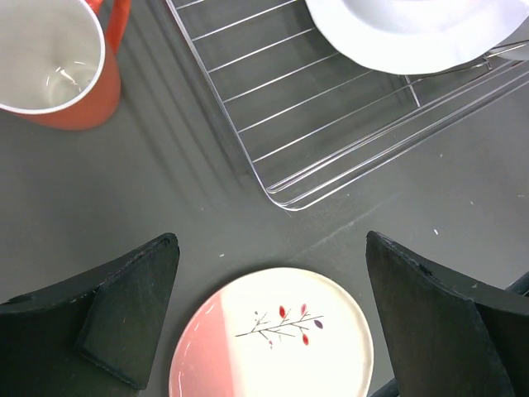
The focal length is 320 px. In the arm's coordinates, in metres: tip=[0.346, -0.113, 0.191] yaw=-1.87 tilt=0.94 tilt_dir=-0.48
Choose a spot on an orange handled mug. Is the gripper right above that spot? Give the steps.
Orange handled mug: at (50, 62)
Spot straight below the gripper: (231, 226)
Gap right in the picture ≈ -0.152 m
Gap up in the picture ≈ 0.136 m
Picture right, in the arm's axes = (cos(yaw), sin(yaw)) = (cos(-1.87), sin(-1.87)) = (-0.295, -0.956)
Picture up, in the arm's axes = (-sin(yaw), cos(yaw)) = (0.956, -0.295)
Move = gap right * picture right + gap up * picture up = -0.152 * (-0.295, -0.956) + 0.136 * (0.956, -0.295) = (0.175, 0.105) m
New position = tip + move = (0.346, -0.113) + (0.175, 0.105) = (0.521, -0.008) m
Distance to move = sqrt(0.175^2 + 0.105^2) = 0.204 m
Lined up (within 0.02 m)? 0.204 >= 0.02, so no
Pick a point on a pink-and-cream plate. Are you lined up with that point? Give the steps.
Pink-and-cream plate: at (273, 339)
Spot straight below the gripper: (231, 226)
Gap right in the picture ≈ 0.042 m
Gap up in the picture ≈ -0.114 m
Picture right, in the arm's axes = (cos(yaw), sin(yaw)) = (cos(-1.87), sin(-1.87)) = (-0.295, -0.956)
Picture up, in the arm's axes = (-sin(yaw), cos(yaw)) = (0.956, -0.295)
Move = gap right * picture right + gap up * picture up = 0.042 * (-0.295, -0.956) + (-0.114) * (0.956, -0.295) = (-0.121, -0.007) m
New position = tip + move = (0.346, -0.113) + (-0.121, -0.007) = (0.225, -0.120) m
Distance to move = sqrt((-0.121)^2 + (-0.007)^2) = 0.121 m
Lined up (within 0.02 m)? 0.121 >= 0.02, so no
